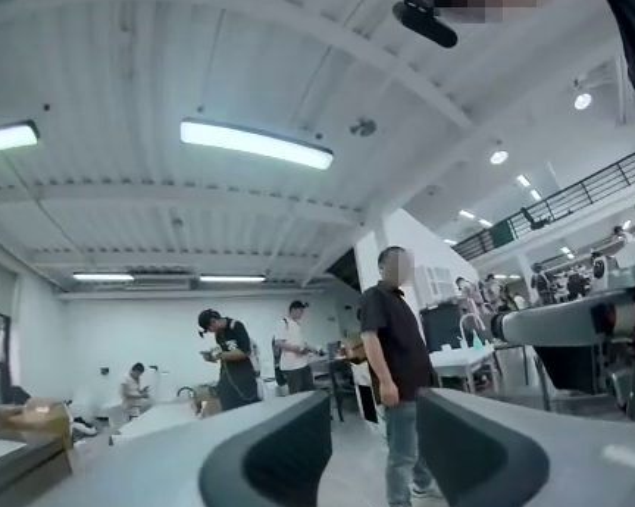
Which is more close to camera, the point at [228, 343] or the point at [253, 91]? Use a full sentence. In the depth comparison of the point at [228, 343] and the point at [253, 91], the closer one is the point at [253, 91].
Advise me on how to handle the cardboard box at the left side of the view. Support it from underneath with both hands.
What is the distance between the camera and the standing person @ [396, 343], in m? Use a full sentence. Seen from the camera, the standing person @ [396, 343] lies at a depth of 0.99 m.
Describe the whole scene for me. This is a bright indoor workspace with white walls, a white ribbed ceiling and long light fixtures. Several people are spread around the room, with tables and equipment nearby. A gripper's jaws fill the foreground, and a railing runs along an upper level on the right.
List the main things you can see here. There are several people, two dark-tipped gripper jaws, ceiling lights, tables, a cardboard box, a robot arm-like device and an upper-level railing.
What's the camera's distance to the point at [394, 381], in m? Use a full sentence. The photo places the point at [394, 381] at a depth of 0.93 m.
